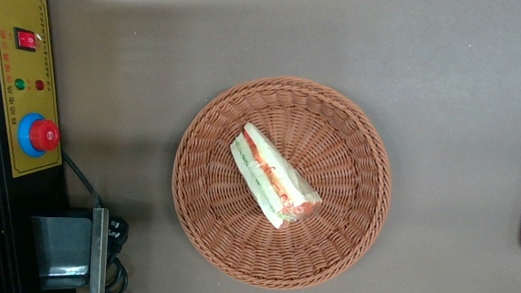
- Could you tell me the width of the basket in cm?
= 29.2
